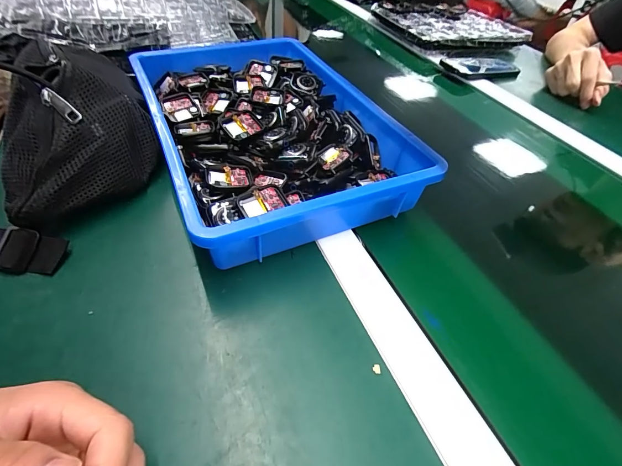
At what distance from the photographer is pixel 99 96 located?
0.32 metres

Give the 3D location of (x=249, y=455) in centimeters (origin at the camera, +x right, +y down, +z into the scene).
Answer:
(-3.9, 14.0, 20.7)

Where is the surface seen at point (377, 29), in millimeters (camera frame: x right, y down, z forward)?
(177, -541, 883)

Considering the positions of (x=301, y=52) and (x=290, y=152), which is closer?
(x=290, y=152)

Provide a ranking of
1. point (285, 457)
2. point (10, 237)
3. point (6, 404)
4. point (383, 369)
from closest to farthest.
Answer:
point (6, 404)
point (285, 457)
point (383, 369)
point (10, 237)

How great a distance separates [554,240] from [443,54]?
0.57m

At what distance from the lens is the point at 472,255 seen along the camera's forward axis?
0.98 m

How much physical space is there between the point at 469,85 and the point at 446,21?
25.9cm

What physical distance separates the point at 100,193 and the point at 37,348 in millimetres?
148

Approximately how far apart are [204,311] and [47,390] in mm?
116

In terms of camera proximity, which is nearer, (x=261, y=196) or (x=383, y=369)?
(x=383, y=369)

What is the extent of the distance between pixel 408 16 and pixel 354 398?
2.871 feet

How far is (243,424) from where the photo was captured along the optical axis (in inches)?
8.63

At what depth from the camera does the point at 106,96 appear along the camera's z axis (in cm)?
32.6

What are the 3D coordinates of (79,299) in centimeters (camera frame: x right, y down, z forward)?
(-19.1, 5.5, 27.0)

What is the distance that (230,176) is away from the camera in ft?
1.05

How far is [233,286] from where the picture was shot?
11.39 inches

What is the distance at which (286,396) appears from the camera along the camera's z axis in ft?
0.76

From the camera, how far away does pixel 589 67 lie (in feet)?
1.90

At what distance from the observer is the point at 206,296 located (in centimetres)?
28.2

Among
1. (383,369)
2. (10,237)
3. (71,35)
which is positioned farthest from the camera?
(71,35)

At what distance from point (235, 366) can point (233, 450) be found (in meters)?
0.05

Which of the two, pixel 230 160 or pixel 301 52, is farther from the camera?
pixel 301 52
